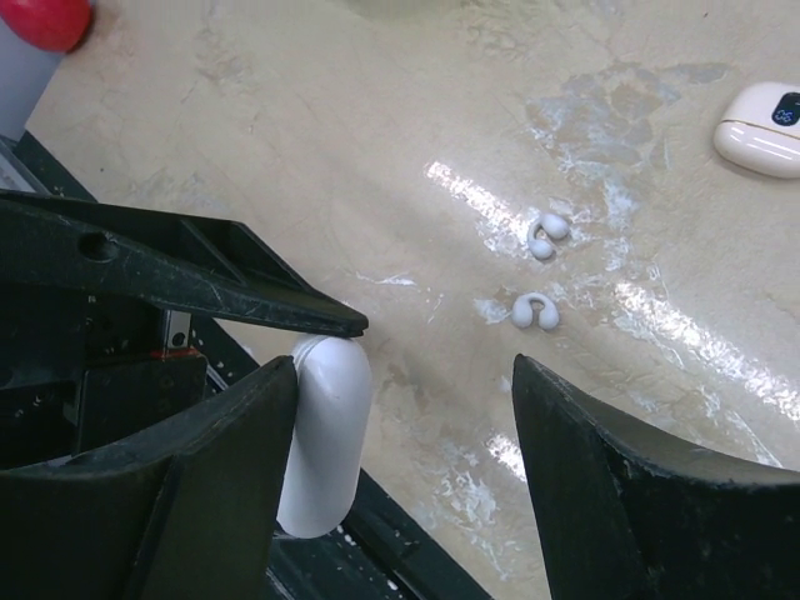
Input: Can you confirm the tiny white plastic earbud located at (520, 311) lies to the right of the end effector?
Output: yes
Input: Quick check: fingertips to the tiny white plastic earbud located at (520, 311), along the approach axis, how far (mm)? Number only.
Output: 108
